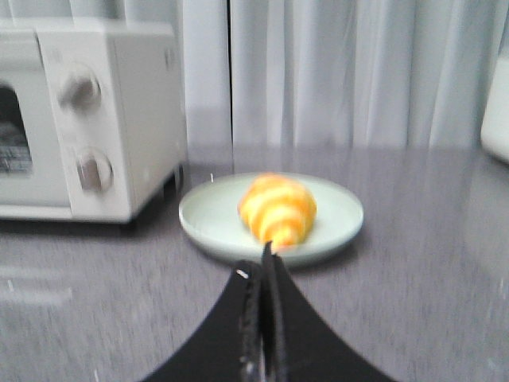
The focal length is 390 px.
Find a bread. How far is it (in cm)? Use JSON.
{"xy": [276, 207], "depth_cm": 38.5}
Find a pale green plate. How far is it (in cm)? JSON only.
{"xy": [211, 220], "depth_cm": 43.6}
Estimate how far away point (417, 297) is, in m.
0.312
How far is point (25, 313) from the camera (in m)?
0.300
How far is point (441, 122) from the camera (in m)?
0.711
